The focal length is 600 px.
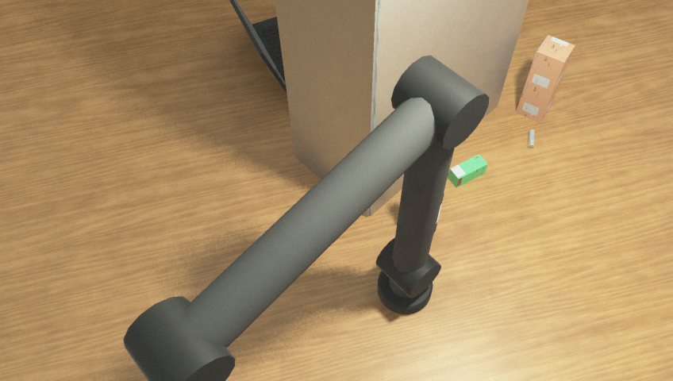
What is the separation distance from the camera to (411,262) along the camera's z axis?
108.8cm

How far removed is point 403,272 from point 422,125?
0.45 meters

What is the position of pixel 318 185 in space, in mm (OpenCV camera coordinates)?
(-22, -6, 723)

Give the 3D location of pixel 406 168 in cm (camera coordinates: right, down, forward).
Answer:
(8.9, -2.8, 75.3)

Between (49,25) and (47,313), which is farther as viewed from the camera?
(49,25)

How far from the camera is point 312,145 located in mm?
1347

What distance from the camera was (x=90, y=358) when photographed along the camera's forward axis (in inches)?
47.00

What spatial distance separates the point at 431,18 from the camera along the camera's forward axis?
101.1 centimetres

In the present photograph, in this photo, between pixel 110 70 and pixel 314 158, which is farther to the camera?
pixel 110 70

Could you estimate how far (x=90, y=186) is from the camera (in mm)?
1430

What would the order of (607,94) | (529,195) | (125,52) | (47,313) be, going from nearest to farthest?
1. (47,313)
2. (529,195)
3. (607,94)
4. (125,52)

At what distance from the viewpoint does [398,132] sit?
0.74 metres

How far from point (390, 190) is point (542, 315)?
0.42m

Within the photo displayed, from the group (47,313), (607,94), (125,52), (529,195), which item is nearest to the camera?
(47,313)

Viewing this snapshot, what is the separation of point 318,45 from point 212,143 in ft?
1.76

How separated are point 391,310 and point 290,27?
1.963ft

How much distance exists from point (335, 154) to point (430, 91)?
551 millimetres

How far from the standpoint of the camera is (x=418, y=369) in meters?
1.17

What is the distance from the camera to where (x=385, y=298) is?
3.992 feet

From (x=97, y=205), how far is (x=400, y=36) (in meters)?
0.84

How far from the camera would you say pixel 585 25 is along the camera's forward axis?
1.71 meters

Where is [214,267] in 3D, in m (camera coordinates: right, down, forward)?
(-0.266, 0.169, 1.301)

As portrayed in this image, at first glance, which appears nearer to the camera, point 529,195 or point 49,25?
point 529,195
